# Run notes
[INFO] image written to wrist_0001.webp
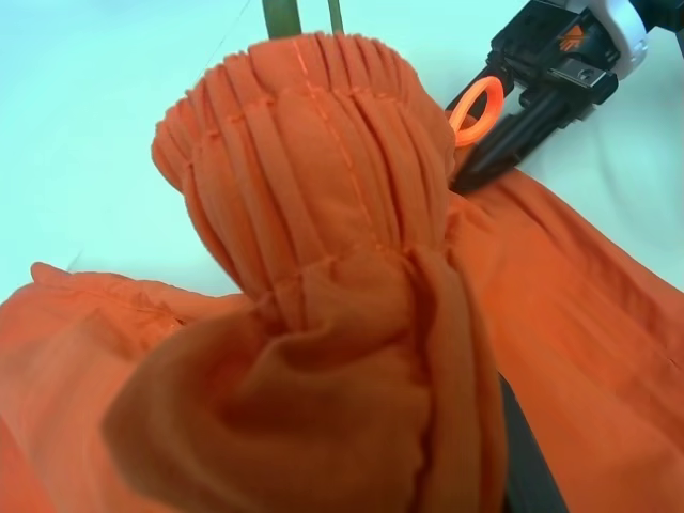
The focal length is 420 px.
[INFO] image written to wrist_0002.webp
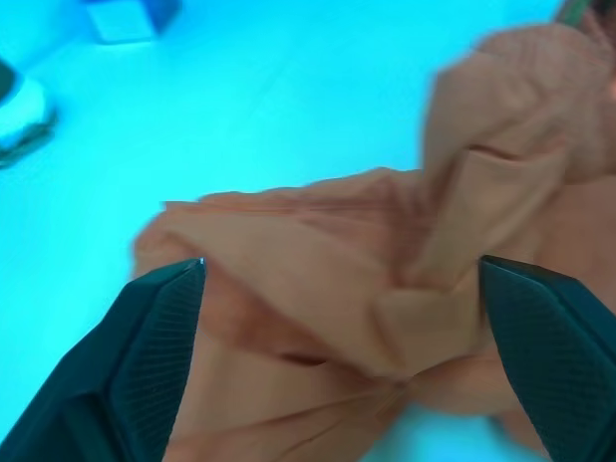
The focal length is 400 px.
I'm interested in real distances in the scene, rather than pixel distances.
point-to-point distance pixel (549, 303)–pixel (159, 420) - 7.7 cm
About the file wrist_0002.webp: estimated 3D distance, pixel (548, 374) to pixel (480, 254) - 4.4 cm
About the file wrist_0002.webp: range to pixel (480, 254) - 11.3 cm
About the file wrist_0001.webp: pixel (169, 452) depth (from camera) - 7.8 cm
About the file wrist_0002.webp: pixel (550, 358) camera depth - 7.3 cm
